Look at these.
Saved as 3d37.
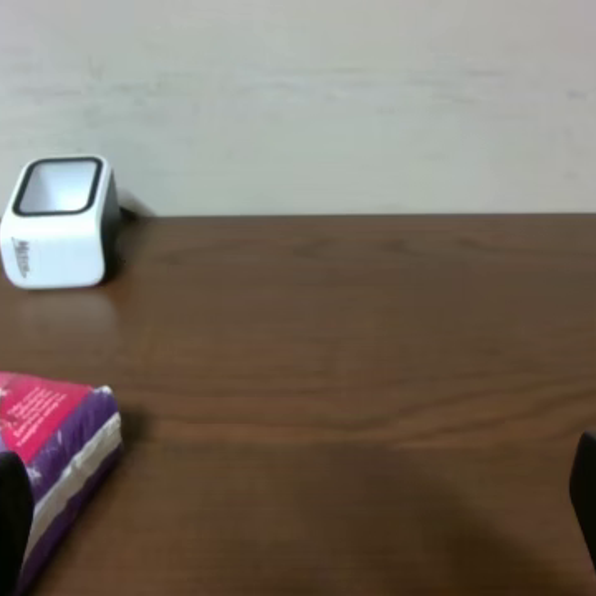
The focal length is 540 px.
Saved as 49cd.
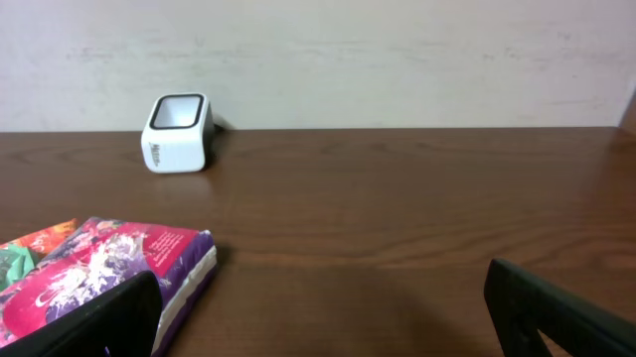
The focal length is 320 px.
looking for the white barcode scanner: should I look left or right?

left

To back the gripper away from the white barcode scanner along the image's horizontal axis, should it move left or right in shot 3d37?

right

